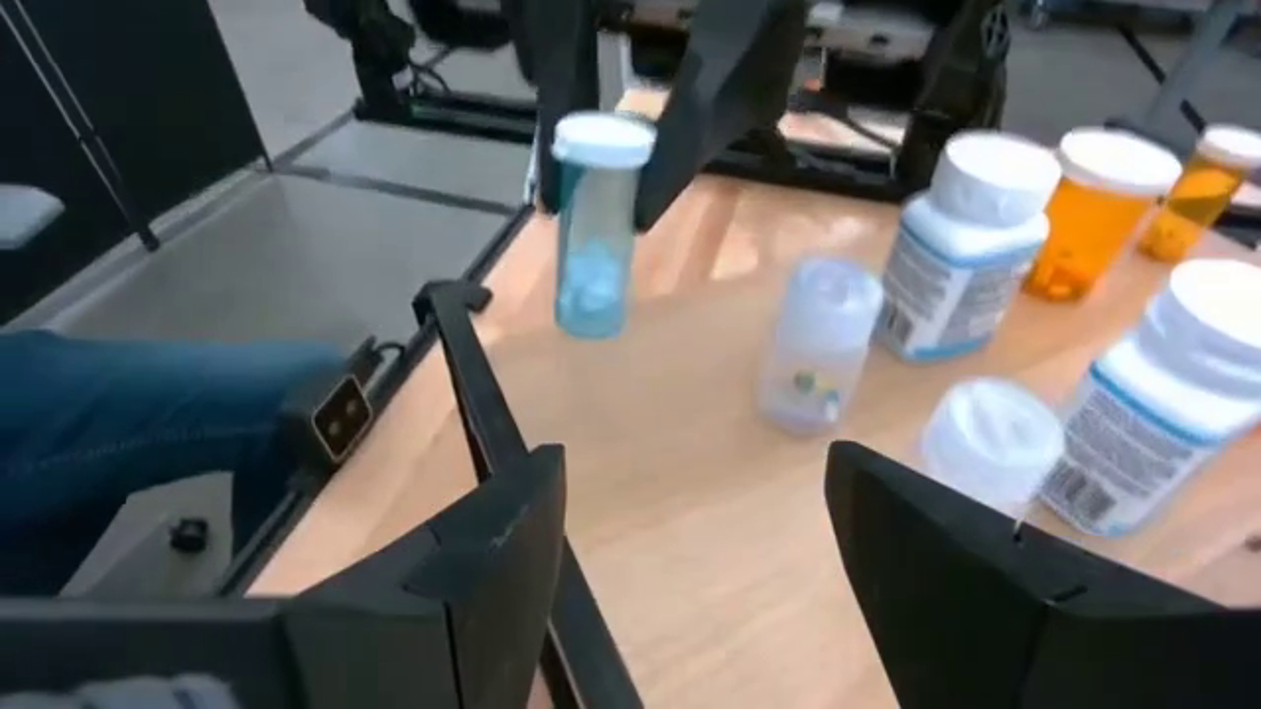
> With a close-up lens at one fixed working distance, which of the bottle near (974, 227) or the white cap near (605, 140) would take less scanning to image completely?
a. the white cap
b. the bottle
a. the white cap
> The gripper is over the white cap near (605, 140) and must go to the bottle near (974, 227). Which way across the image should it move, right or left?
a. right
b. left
a. right
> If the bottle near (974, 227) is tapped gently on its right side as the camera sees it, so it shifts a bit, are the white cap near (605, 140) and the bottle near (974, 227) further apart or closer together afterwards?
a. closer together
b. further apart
a. closer together
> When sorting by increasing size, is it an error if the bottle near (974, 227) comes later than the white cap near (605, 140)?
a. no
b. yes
a. no
